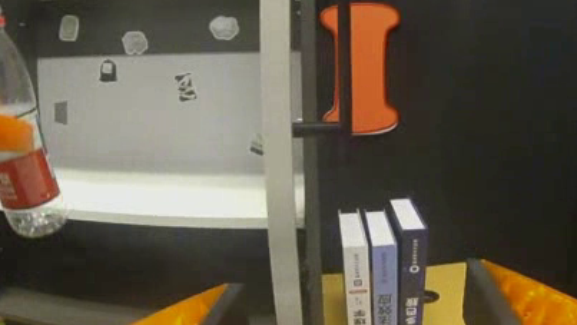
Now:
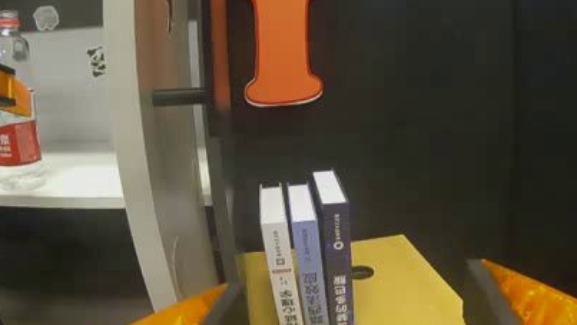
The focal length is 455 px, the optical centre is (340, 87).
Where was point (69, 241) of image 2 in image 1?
[146, 255]
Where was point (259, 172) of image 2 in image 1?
[340, 198]
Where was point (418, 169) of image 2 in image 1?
[488, 198]
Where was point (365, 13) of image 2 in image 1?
[442, 46]
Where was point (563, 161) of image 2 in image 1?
out of view
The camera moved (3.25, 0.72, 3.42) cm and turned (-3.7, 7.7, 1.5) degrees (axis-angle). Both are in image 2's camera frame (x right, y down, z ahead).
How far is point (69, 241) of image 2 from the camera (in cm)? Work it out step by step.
Same point in image 1: (146, 255)
Lens distortion: too large to triangulate
Estimated depth ~ 60.9 cm
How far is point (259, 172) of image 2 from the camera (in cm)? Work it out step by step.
Same point in image 1: (340, 198)
Lens distortion: too large to triangulate
Estimated depth ~ 85.2 cm
